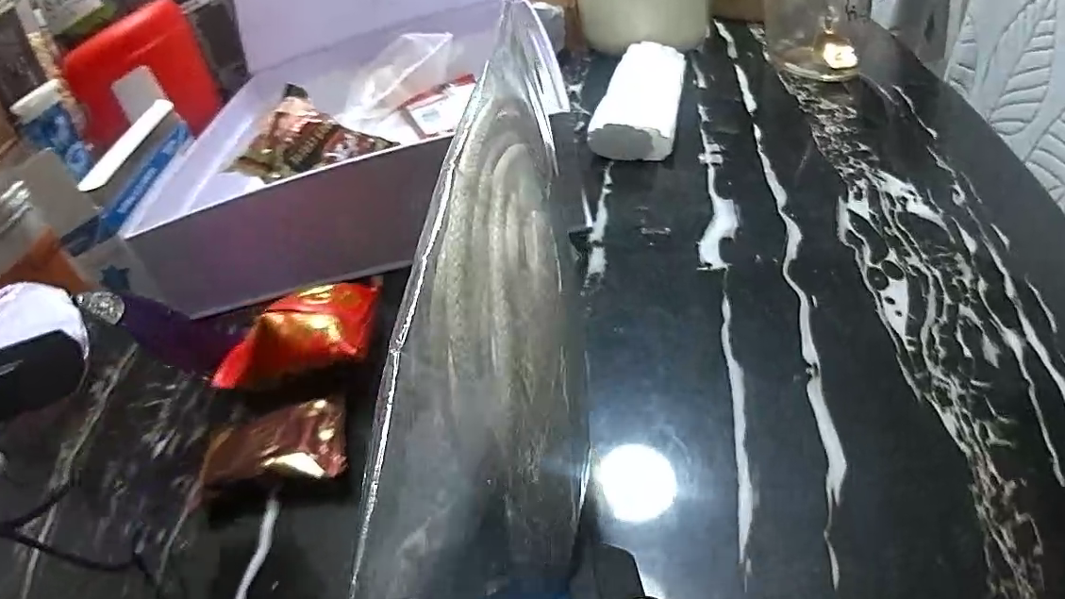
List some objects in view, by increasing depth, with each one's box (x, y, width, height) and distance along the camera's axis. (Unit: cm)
1. brown snack packet: [188, 397, 159, 112]; 18.5 cm
2. red snack packet: [212, 279, 168, 110]; 19.9 cm
3. brown snack packet: [229, 85, 165, 97]; 27.9 cm
4. red plastic container: [62, 0, 160, 149]; 28.7 cm

